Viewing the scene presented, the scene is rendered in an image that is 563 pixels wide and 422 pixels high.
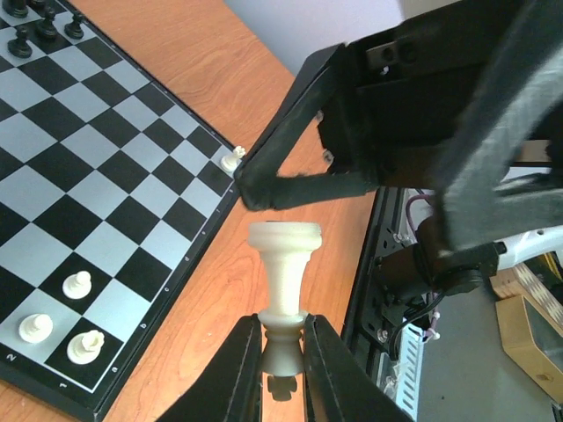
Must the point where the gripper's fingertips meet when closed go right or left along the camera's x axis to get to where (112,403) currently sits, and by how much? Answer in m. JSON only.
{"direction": "left", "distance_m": 0.102}

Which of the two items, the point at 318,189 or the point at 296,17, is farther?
the point at 296,17

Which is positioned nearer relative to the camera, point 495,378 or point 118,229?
point 118,229

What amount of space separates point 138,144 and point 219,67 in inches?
8.65

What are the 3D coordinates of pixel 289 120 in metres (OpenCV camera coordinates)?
(0.004, -0.033, 0.123)

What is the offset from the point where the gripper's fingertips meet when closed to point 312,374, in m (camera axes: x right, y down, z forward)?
(0.006, -0.002, -0.025)

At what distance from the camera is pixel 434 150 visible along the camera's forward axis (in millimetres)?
138

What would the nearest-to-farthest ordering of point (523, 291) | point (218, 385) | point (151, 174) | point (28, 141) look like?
1. point (218, 385)
2. point (28, 141)
3. point (151, 174)
4. point (523, 291)

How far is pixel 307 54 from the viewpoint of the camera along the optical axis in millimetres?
638

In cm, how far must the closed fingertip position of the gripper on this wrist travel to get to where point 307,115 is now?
7.9

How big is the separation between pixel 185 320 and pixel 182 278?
35 mm

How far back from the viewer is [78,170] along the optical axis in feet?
0.85

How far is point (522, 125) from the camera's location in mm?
69

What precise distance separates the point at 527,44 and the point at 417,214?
2.027 ft

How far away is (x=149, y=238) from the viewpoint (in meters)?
0.27

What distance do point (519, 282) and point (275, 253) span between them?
75.6cm

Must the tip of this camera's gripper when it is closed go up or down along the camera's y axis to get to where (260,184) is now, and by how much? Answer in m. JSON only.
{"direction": "up", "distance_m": 0.044}

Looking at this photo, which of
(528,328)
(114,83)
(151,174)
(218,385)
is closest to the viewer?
(218,385)

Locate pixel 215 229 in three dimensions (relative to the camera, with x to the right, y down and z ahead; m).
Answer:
(-0.058, 0.016, 0.317)

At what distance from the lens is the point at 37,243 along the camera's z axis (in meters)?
0.22

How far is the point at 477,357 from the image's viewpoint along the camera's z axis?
0.54 metres

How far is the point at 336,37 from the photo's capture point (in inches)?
23.87

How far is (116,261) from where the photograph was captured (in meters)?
0.25

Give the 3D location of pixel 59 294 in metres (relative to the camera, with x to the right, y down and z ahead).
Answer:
(-0.138, 0.052, 0.214)

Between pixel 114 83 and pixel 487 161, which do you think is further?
pixel 114 83

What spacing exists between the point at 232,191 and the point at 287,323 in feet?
0.91

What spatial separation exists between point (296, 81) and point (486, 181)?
91 millimetres
